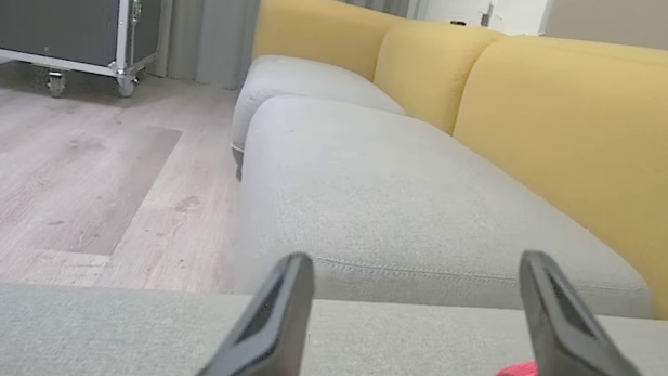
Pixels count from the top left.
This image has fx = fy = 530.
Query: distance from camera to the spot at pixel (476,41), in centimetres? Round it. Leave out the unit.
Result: 167
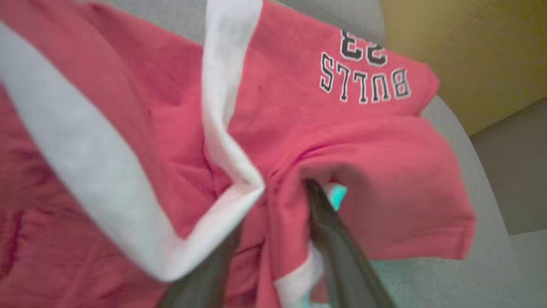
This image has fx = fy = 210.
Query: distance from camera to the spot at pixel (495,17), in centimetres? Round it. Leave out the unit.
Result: 32
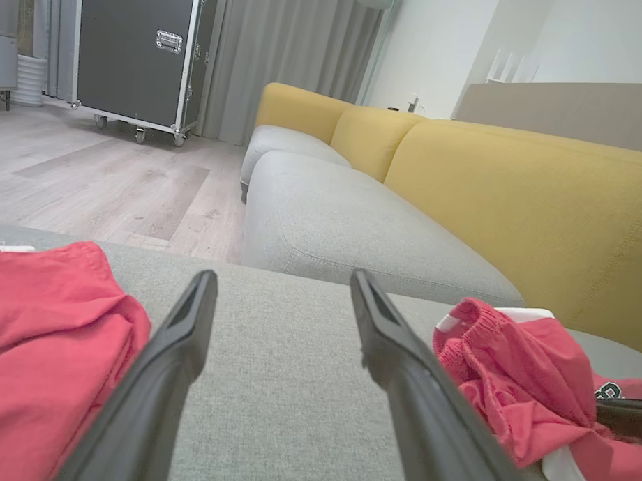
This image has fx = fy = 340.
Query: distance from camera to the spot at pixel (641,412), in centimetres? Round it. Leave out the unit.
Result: 26
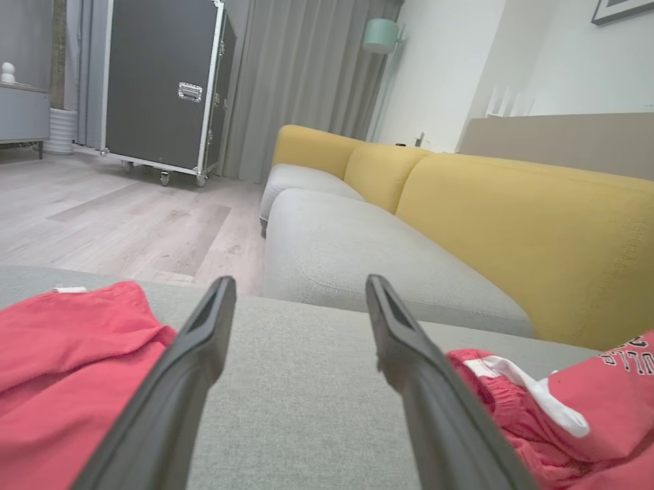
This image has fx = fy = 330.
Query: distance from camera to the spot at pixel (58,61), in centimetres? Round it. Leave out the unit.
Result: 237
